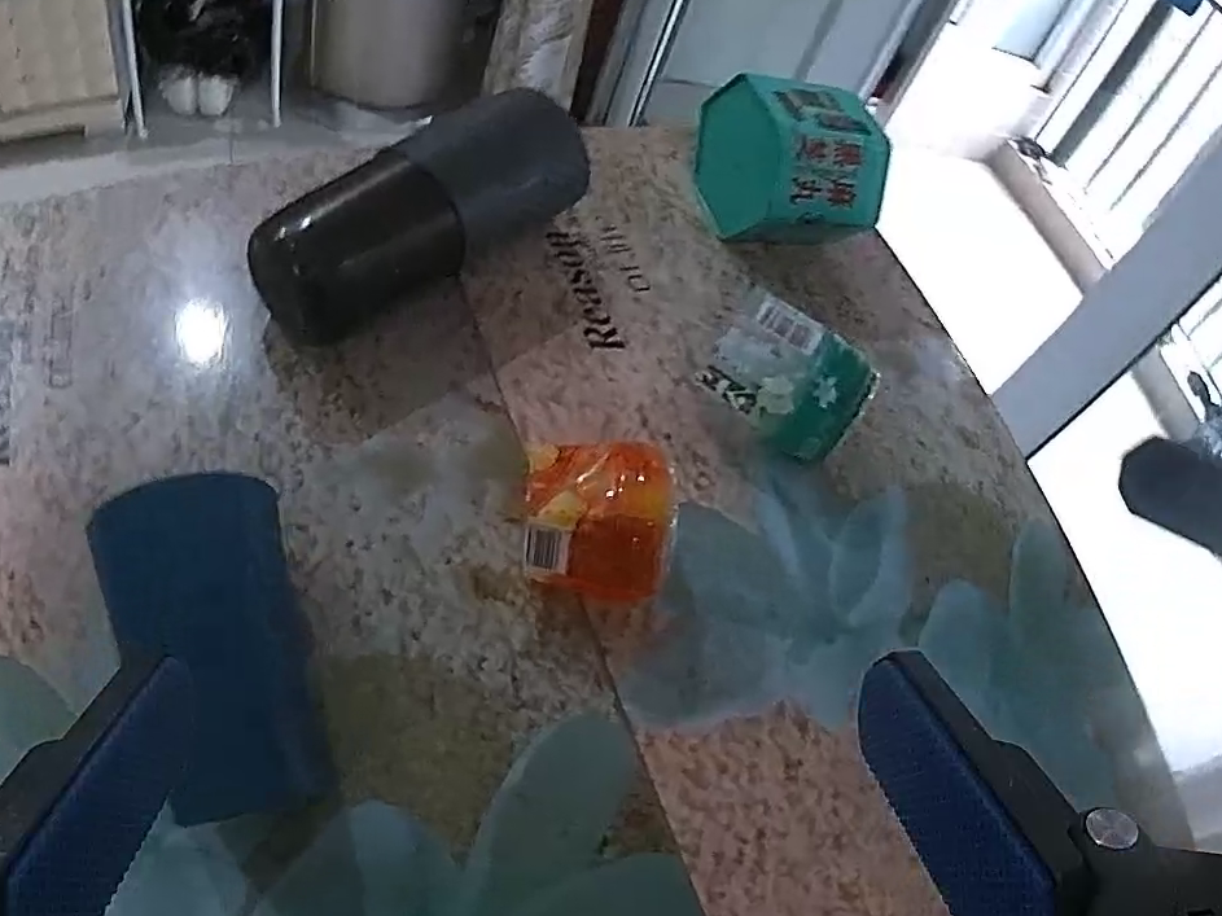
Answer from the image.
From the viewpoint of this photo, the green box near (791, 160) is 16.6 in away.
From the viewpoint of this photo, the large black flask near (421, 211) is 14.2 in away.
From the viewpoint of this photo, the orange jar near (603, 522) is 11.7 in away.
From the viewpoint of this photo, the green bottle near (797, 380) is 14.5 in away.
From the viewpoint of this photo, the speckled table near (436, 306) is 16.3 in away.
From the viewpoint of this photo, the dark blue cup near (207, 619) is 9.5 in away.
